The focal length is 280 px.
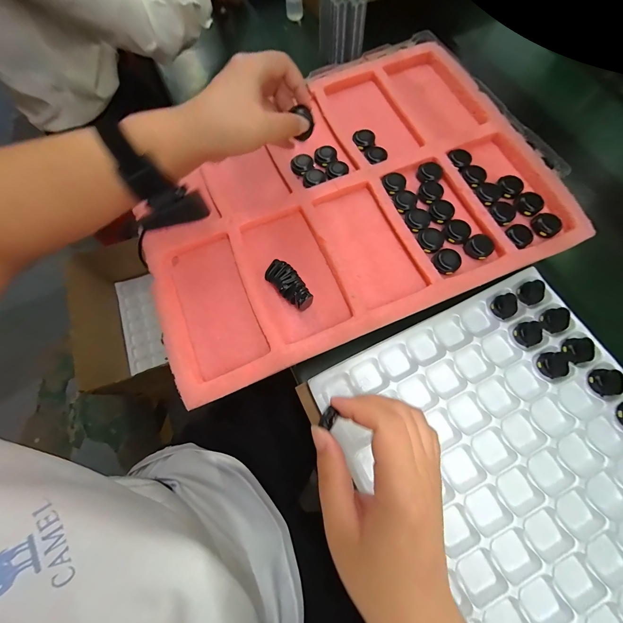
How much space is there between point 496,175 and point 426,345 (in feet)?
0.773

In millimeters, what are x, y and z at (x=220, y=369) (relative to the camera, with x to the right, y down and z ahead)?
(-100, 64, 304)

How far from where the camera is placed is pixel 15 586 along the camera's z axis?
150 millimetres

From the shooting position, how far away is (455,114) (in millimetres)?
386

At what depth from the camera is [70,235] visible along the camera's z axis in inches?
10.53

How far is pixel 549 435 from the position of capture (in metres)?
0.322

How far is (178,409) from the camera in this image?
1.007 m

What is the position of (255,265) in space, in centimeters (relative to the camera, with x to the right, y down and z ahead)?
(-6.7, -5.4, 32.9)

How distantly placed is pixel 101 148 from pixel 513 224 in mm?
428

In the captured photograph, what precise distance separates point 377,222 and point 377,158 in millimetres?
97

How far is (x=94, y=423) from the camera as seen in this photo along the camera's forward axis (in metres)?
1.040

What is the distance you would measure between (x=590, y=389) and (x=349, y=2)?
682 millimetres

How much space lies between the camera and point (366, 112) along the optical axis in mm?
395

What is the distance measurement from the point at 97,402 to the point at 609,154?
1.719 meters

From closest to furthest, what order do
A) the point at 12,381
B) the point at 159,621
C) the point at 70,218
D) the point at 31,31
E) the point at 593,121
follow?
the point at 159,621
the point at 70,218
the point at 31,31
the point at 593,121
the point at 12,381

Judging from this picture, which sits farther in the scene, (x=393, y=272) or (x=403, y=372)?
(x=403, y=372)

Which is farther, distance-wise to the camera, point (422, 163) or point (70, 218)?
point (422, 163)

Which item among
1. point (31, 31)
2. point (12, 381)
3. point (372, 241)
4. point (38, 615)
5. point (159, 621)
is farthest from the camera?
point (12, 381)

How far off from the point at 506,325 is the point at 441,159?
235mm

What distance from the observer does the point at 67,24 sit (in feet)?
1.633

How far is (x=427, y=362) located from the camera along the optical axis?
1.185ft

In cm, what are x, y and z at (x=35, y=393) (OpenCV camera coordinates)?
(-104.5, 30.9, 105.2)

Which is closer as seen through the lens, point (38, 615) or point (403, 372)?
point (38, 615)
